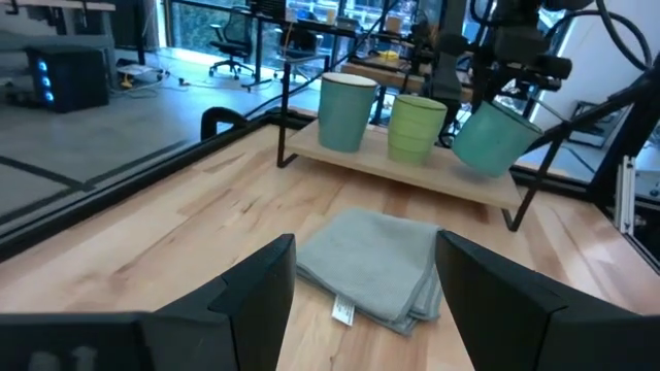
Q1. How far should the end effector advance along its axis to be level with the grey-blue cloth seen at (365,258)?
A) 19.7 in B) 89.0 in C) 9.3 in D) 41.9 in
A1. C

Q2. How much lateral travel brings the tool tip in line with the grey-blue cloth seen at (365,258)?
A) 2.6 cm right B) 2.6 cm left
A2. A

